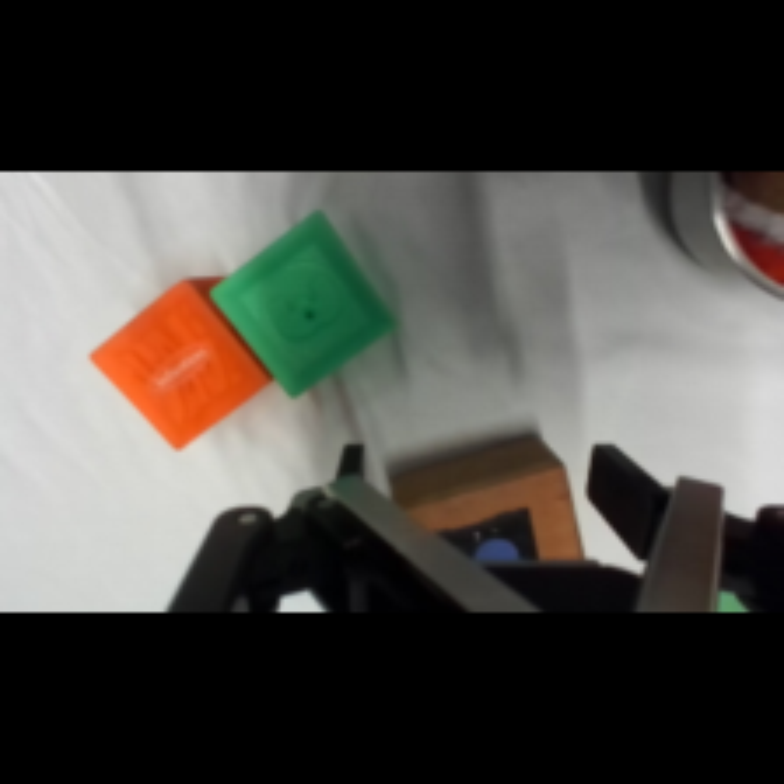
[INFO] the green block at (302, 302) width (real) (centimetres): 5.1
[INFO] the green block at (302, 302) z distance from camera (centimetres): 16.3
